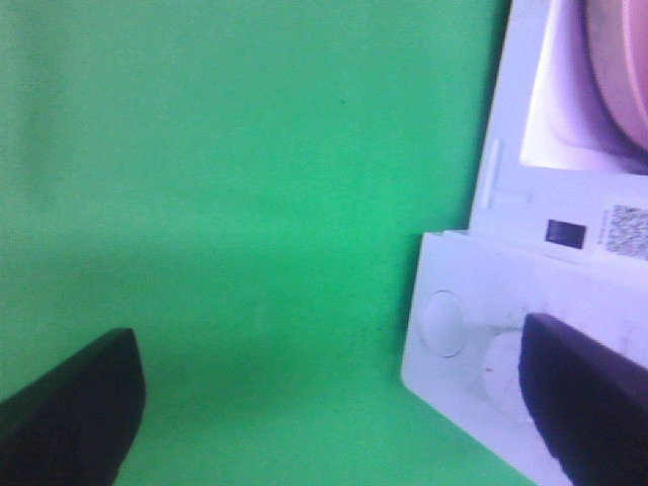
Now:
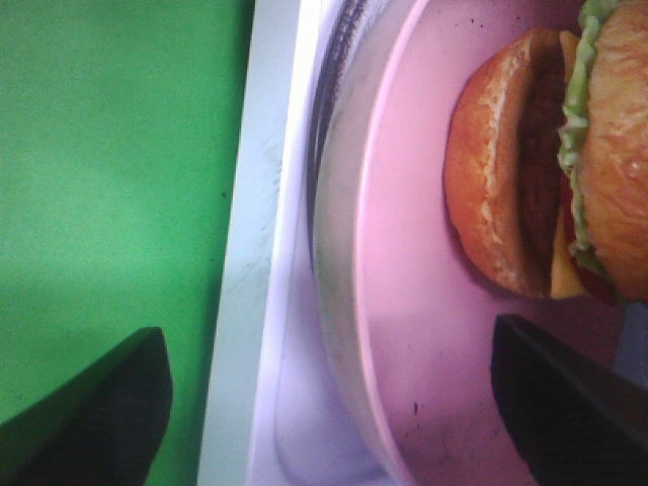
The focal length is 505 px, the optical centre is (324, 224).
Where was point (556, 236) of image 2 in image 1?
out of view
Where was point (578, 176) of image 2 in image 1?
out of view
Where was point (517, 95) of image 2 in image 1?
out of view
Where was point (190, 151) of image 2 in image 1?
out of view
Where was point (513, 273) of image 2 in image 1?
out of view
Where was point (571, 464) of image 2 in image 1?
on the gripper
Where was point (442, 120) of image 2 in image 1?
out of view
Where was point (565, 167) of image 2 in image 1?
out of view
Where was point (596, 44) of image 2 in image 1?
out of view
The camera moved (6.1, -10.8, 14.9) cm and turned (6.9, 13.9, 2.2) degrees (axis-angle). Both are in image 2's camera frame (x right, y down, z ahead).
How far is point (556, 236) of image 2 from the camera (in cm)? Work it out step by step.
Match in image 1: out of view, so can't triangulate
Depth by eye ≈ 17.5 cm
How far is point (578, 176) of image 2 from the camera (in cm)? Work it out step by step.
Match in image 1: out of view, so can't triangulate
Depth by eye ≈ 15.5 cm
